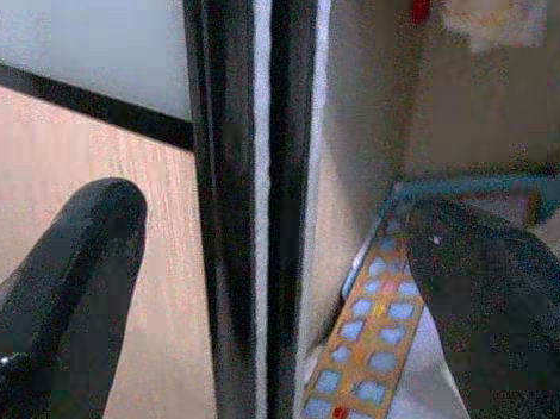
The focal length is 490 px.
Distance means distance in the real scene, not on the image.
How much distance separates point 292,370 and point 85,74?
0.25 m

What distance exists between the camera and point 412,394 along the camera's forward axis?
0.50 metres

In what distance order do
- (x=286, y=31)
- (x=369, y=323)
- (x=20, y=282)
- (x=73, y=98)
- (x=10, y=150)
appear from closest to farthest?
(x=20, y=282)
(x=286, y=31)
(x=73, y=98)
(x=10, y=150)
(x=369, y=323)

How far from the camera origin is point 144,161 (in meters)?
0.30

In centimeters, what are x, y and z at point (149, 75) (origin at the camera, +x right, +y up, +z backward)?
(-7.5, 7.7, -27.2)

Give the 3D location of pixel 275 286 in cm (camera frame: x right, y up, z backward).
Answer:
(-0.3, -4.9, -31.6)

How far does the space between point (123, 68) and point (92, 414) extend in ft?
0.81

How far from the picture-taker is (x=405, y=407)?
49.2 cm

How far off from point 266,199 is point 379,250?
39.8cm

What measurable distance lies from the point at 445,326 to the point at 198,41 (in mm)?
183

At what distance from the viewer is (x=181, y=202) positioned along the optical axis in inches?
11.87

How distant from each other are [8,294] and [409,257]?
0.256 feet

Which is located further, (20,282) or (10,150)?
(10,150)

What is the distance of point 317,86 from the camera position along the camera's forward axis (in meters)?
0.24

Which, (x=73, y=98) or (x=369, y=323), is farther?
(x=369, y=323)

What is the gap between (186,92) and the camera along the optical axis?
26.3 cm

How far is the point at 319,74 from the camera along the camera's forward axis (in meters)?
0.24

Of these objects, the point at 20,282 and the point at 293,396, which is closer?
the point at 20,282

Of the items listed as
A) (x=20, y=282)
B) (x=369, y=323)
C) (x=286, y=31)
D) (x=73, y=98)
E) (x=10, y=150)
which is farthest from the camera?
(x=369, y=323)

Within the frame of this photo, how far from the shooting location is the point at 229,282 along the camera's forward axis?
12.09 inches

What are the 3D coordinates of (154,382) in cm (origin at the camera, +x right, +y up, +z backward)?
(-11.7, -16.0, -45.3)

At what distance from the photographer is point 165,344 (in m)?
0.41

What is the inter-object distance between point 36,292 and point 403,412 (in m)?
0.49
